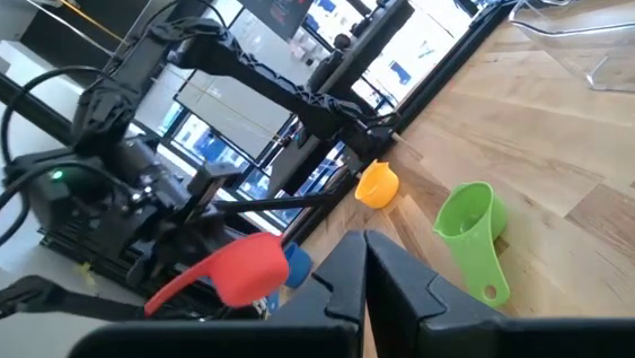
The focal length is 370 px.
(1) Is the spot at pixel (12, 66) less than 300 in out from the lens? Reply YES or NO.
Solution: YES
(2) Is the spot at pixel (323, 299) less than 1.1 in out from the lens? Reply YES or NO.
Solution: NO
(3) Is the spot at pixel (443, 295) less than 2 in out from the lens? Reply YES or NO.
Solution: NO
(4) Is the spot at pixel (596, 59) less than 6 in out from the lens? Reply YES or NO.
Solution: NO
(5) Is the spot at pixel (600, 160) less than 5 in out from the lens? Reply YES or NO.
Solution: NO
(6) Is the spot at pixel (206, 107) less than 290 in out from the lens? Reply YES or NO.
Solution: YES
